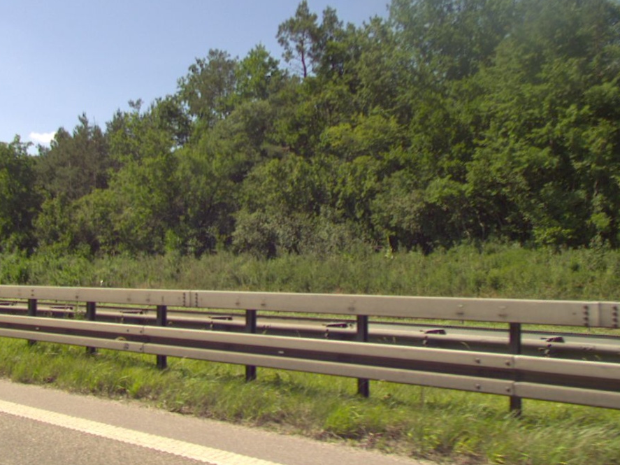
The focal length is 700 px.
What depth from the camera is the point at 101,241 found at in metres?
48.4

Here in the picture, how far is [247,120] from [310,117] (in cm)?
704

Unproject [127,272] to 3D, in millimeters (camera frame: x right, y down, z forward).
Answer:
(-11253, 2375, 41914)

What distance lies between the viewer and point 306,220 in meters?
37.4

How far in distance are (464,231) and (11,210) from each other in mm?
36982

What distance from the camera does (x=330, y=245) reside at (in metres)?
36.4

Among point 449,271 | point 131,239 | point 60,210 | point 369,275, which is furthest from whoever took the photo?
point 60,210

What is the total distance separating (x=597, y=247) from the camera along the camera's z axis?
96.1 feet

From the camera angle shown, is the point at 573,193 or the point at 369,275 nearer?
the point at 573,193

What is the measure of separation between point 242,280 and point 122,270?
9.45m

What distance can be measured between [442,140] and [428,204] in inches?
154

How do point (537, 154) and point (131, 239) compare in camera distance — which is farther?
point (131, 239)

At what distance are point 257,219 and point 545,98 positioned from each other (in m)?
15.2

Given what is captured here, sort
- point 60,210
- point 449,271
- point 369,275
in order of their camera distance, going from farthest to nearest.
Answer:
point 60,210 → point 369,275 → point 449,271

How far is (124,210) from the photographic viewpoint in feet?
158

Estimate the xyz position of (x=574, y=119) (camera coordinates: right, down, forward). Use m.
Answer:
(10.86, -4.60, 31.99)

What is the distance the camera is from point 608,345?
761 centimetres

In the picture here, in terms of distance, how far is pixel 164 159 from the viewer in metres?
43.7

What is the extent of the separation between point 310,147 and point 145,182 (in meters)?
10.7

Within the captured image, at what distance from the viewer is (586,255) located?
2935cm

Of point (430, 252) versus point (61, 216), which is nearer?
point (430, 252)

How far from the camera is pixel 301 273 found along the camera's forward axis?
34.5 m

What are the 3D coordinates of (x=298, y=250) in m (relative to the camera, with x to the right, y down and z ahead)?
(-0.73, 1.03, 41.24)
